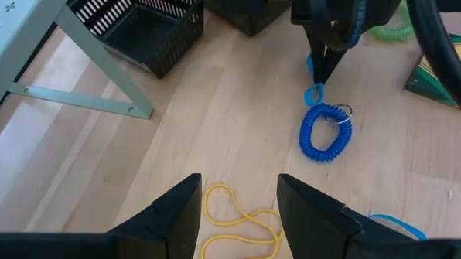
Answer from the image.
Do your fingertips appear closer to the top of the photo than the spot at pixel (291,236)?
yes

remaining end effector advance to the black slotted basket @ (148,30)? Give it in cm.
about 27.3 centimeters

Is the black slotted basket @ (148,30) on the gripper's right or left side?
left

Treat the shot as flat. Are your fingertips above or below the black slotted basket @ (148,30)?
below

